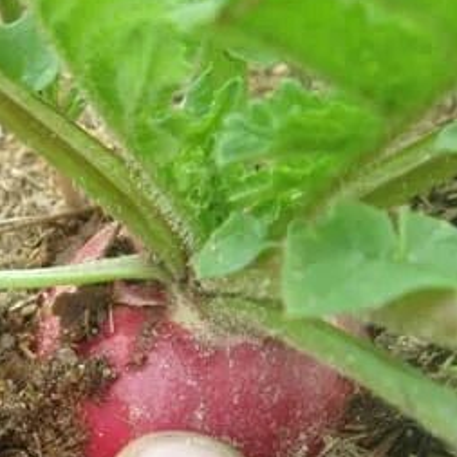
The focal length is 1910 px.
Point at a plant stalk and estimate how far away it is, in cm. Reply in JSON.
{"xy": [374, 376], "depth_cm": 18.1}
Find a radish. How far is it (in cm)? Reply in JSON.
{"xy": [194, 382], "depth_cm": 21.1}
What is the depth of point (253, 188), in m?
0.20
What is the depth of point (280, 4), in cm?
16.6
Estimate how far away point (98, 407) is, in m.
0.21
